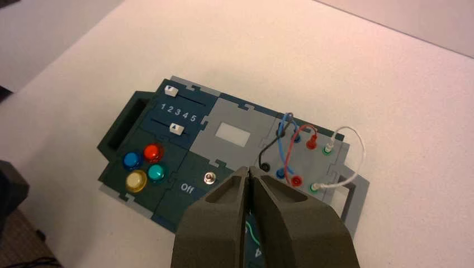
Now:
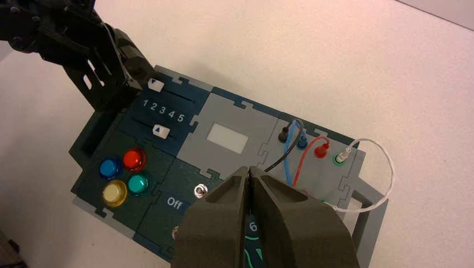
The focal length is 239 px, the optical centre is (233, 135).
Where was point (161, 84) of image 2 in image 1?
[176, 90]
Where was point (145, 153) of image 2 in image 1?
[162, 147]
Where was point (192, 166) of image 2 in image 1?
[202, 158]
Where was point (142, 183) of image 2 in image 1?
[160, 172]
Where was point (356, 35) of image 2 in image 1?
[344, 52]
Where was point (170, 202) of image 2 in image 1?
[183, 188]
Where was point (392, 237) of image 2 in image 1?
[379, 224]
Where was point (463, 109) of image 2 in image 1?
[437, 113]
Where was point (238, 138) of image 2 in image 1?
[242, 134]
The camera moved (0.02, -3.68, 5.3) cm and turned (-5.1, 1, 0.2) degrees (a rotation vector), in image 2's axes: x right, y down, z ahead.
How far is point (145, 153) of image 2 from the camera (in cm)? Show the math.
In image 1: (162, 147)
Lens distortion: small
Corrected for the turn = (162, 147) rotated by (5.1, -1, -0.2) degrees = (157, 126)
Disparity in y = 126 − 153 = -27 px
Pixels from centre = 126 − 135 = -9 px
Depth = (focal length × move down − pixels from centre × move ahead) / disparity = (239 × (-3.68) − (-9) × 5.3) / (-27) = (-879.52 − (-47.7)) / (-27) = -831.82 / (-27) = 30.8 cm
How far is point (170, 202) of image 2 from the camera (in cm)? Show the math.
In image 1: (183, 188)
Lens distortion: small
Corrected for the turn = (183, 188) rotated by (5.1, -1, -0.2) degrees = (180, 166)
Disparity in y = 166 − 202 = -36 px
Pixels from centre = 166 − 135 = 31 px
Depth = (focal length × move down − pixels from centre × move ahead) / disparity = (239 × (-3.68) − 31 × 5.3) / (-36) = (-879.52 − 164.3) / (-36) = -1043.82 / (-36) = 29.0 cm
